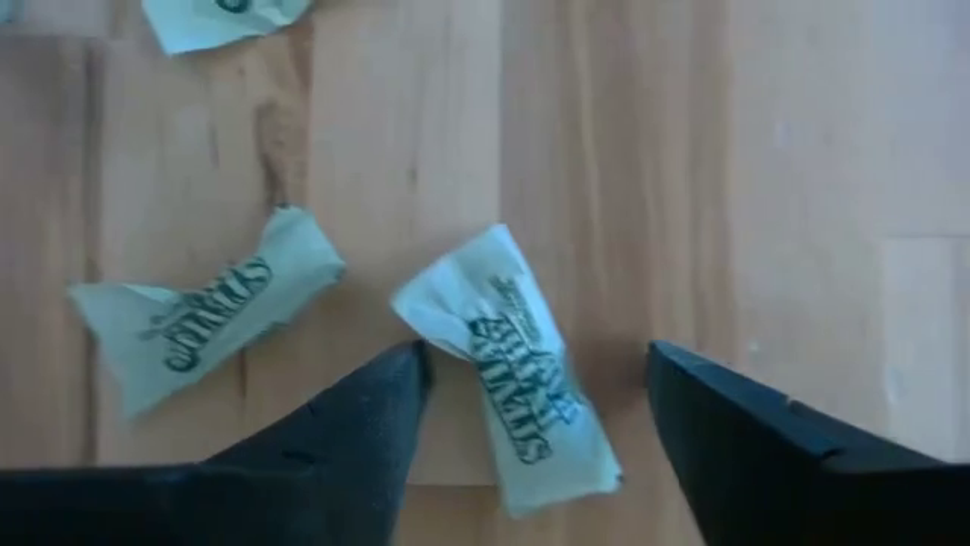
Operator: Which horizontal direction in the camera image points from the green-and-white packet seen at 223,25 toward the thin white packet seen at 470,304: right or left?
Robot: right
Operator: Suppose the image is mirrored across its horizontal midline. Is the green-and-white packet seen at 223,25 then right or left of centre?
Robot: left
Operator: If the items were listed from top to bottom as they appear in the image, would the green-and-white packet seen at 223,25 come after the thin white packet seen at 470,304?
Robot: no
